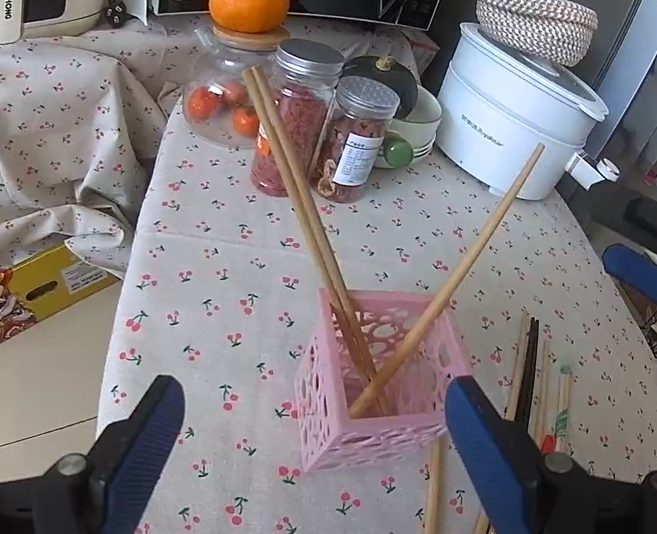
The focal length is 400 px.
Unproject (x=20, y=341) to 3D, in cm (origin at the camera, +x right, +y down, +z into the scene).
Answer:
(-50.0, 11.9, 50.8)

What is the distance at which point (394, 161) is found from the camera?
397 millimetres

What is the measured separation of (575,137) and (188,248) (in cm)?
47.0

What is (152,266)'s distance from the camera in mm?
302

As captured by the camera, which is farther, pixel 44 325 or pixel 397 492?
pixel 44 325

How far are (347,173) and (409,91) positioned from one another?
0.157 meters

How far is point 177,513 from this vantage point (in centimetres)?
19.4

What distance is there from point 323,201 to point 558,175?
13.46 inches

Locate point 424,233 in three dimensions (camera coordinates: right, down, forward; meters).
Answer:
(0.103, -0.036, 0.421)

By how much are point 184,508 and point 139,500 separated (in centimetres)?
15.9

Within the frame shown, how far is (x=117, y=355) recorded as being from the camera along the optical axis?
0.821 ft

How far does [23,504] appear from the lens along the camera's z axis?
5.4 cm

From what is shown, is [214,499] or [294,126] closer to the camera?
[214,499]

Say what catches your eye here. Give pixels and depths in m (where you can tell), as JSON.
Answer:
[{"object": "pink perforated holder", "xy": [384, 390]}, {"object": "white electric pot", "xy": [516, 121], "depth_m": 0.428}]

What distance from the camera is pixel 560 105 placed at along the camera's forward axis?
0.390 metres

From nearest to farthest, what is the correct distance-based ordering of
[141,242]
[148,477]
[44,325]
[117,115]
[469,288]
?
1. [148,477]
2. [141,242]
3. [469,288]
4. [117,115]
5. [44,325]

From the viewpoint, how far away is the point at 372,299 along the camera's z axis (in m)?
0.214

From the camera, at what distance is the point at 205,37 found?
39.7cm
